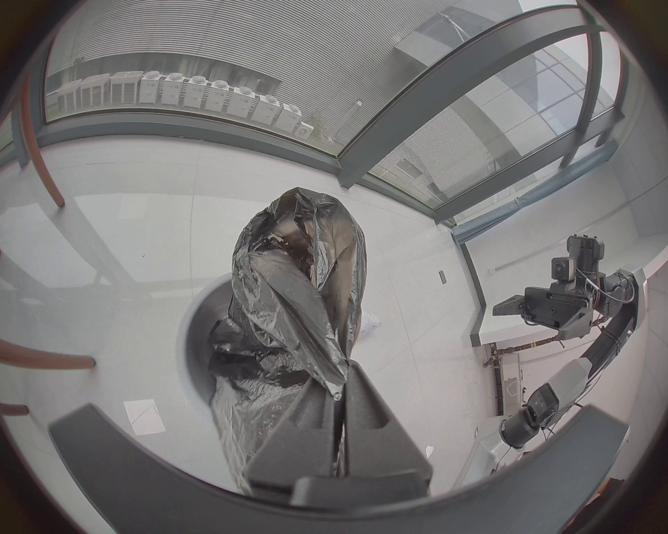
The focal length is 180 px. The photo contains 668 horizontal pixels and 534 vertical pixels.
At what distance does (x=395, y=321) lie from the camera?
0.775 metres

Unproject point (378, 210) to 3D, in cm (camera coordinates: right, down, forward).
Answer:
(26.0, -33.3, 102.3)

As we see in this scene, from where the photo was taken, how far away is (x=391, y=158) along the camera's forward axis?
37.33 inches

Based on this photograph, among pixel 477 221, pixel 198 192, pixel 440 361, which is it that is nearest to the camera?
pixel 198 192

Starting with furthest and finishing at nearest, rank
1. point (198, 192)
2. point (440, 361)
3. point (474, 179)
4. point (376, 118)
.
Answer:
point (474, 179) → point (440, 361) → point (376, 118) → point (198, 192)

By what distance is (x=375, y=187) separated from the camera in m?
1.078

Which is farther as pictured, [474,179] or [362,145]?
[474,179]

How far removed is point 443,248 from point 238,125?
190.6 centimetres

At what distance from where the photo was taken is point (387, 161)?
97.3 cm

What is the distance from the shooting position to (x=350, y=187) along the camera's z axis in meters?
0.926

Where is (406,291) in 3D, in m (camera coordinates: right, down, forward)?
(0.385, 0.130, 0.915)

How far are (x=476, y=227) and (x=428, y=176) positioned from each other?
1.416m

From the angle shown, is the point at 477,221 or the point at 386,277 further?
the point at 477,221

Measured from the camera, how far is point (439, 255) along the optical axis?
4.984ft

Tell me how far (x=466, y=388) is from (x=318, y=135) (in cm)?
205.5

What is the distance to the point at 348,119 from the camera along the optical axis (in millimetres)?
660

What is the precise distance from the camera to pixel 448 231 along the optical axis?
85.27 inches

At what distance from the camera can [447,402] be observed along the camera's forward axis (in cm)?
86.3

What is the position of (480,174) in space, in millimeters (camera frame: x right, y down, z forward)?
(1301, -826, 1224)

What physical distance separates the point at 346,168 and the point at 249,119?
19.38 inches

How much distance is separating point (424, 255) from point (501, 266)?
2052 mm

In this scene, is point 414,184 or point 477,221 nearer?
point 414,184

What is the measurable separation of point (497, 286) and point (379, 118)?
292.3cm
